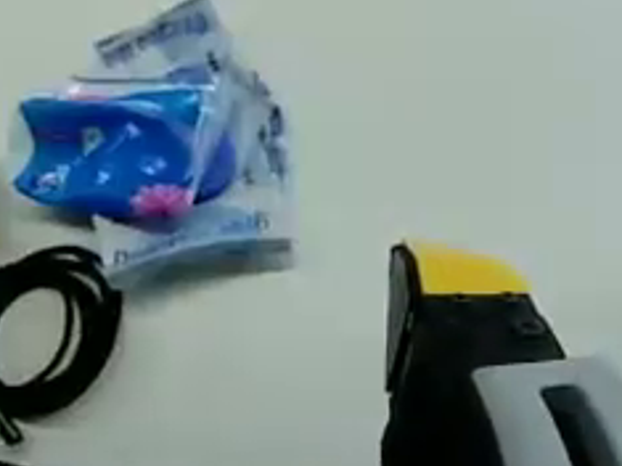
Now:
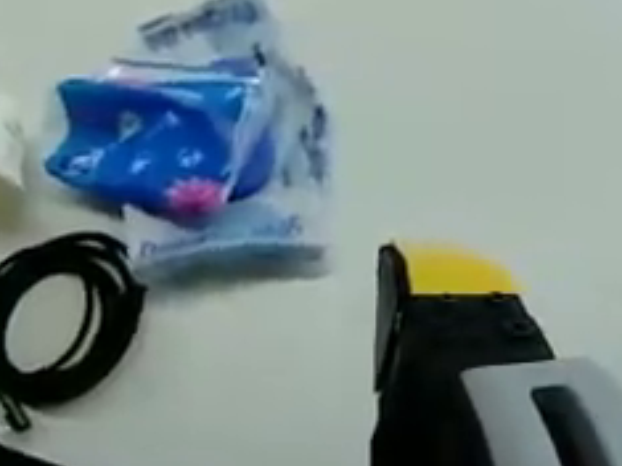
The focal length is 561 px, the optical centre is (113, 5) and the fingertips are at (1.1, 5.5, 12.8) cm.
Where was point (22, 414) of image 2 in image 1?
[14, 427]
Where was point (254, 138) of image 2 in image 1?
[214, 142]
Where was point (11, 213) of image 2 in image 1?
out of view
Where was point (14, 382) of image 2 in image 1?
[2, 396]
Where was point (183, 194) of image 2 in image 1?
[149, 201]
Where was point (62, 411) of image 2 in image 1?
[52, 422]
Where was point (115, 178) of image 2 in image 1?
[82, 191]
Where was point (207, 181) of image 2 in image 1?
[172, 186]
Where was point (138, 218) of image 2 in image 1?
[109, 228]
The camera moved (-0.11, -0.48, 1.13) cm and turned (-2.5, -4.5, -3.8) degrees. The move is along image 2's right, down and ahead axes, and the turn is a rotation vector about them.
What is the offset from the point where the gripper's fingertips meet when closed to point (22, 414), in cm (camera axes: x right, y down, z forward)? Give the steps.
Same point in image 1: (14, 427)
Lens distortion: too large to triangulate
Depth by eye ≈ 23.6 cm
Right of the camera ≈ -4.8 cm
Down from the camera ≈ 21.7 cm
Offset = (right, down, depth) - fingertips = (-4.8, 21.7, 23.6) - (1.1, 5.5, 12.8) = (-5.9, 16.2, 10.8) cm
Is that point where the fingertips would close? no
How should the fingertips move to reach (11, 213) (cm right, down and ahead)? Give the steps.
Same point in image 1: out of view, so can't triangulate
Depth by eye ≈ 35.9 cm
Right of the camera ≈ -6.9 cm
Down from the camera ≈ 14.2 cm
Offset = (right, down, depth) - fingertips = (-6.9, 14.2, 35.9) - (1.1, 5.5, 12.8) = (-8.0, 8.7, 23.1) cm
Is that point where the fingertips would close? no
